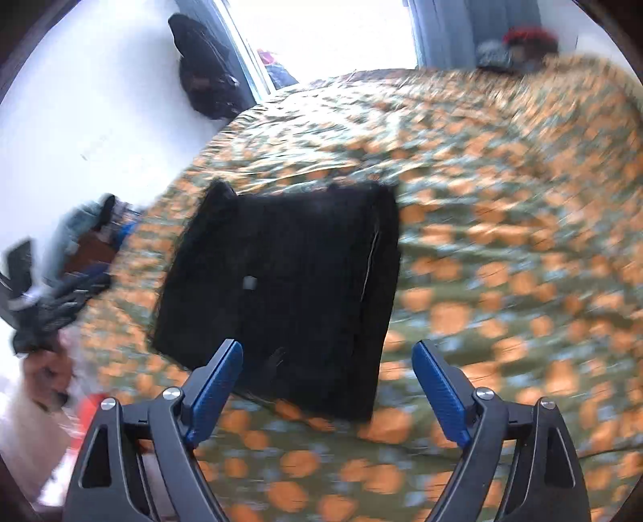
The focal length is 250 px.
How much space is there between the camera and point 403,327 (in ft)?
0.777

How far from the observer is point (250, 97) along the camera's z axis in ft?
6.682

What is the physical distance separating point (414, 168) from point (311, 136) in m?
0.319

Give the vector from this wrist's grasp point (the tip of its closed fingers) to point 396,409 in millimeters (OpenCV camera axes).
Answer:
(63, 84, 65)

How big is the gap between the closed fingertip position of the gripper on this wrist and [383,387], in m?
0.117

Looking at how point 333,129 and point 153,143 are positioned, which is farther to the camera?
point 153,143

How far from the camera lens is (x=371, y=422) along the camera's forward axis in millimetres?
194

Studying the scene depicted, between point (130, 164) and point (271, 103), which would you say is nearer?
point (271, 103)

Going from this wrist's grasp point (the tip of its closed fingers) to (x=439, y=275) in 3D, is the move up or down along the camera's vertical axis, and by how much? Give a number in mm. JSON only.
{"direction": "up", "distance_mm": 37}

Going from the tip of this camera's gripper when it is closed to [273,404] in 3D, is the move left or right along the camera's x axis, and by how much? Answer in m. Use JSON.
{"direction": "left", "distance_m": 0.056}

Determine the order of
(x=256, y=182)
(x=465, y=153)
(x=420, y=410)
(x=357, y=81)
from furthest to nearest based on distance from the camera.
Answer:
(x=357, y=81) → (x=256, y=182) → (x=465, y=153) → (x=420, y=410)

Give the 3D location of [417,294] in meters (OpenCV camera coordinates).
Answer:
(0.097, 0.019, 0.250)

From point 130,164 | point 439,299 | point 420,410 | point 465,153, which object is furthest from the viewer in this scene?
point 130,164

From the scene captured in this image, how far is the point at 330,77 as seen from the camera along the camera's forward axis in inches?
39.31

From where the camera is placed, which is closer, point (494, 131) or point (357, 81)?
point (494, 131)

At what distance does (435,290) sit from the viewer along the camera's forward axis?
0.804ft

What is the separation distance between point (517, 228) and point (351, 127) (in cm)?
46.0

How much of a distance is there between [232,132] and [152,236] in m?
0.607

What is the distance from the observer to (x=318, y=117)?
0.652 metres

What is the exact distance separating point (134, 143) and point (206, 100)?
0.756 metres

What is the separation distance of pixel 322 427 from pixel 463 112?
0.729 metres

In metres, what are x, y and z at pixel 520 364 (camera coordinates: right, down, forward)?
(0.189, 0.086, 0.173)

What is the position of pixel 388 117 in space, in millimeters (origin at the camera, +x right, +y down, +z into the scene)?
(161, -405, 527)

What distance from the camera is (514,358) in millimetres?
180

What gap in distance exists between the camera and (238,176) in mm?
552

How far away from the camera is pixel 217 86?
5.254 feet

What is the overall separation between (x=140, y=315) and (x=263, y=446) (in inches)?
14.13
